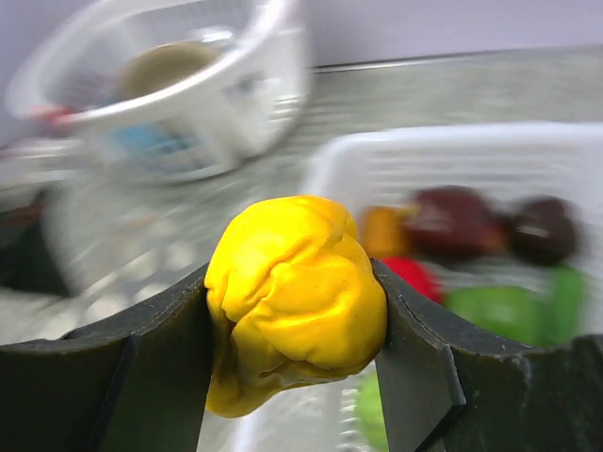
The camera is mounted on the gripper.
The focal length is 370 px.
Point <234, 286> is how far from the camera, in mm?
Estimated at 98 millimetres.
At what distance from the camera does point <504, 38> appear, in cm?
I'd say 53.5 centimetres.
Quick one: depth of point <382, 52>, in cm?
The depth is 61.0 centimetres.
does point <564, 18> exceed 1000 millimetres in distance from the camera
nope
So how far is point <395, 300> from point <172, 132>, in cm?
approx 42.1 centimetres
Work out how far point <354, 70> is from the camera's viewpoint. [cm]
60.3 centimetres, roughly.
